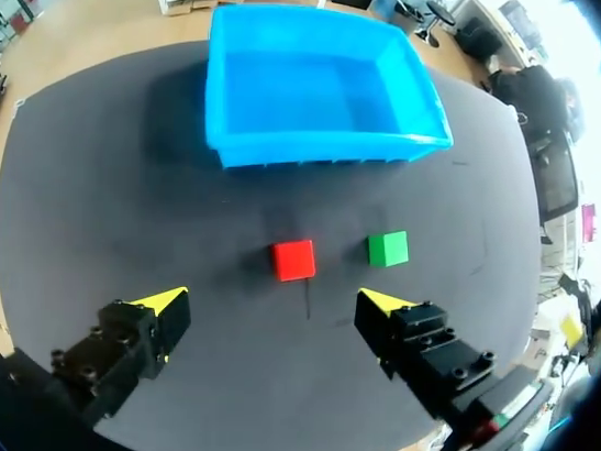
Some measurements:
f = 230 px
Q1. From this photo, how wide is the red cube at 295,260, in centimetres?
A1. About 3.2 centimetres

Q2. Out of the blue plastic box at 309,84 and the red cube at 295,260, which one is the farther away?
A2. The blue plastic box

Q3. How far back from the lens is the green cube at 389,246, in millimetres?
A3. About 190 millimetres

